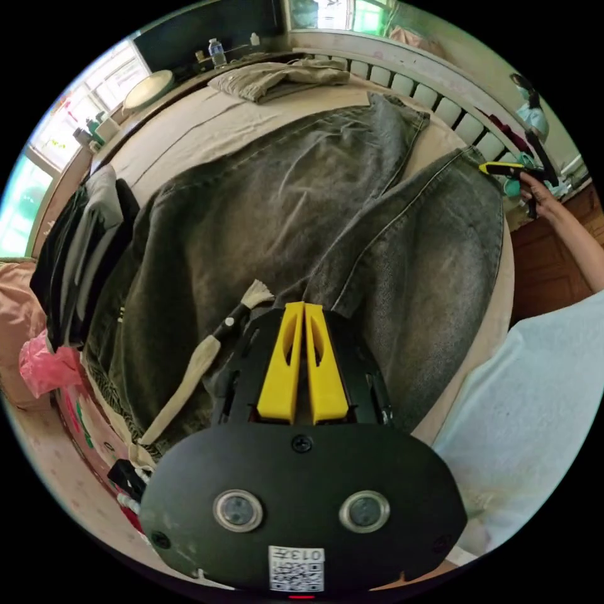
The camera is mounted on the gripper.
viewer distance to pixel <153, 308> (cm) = 16.3
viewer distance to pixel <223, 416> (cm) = 5.8
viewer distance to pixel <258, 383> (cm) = 7.0
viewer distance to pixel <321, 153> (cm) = 23.1
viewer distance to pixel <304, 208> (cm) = 22.6
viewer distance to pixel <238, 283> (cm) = 21.4
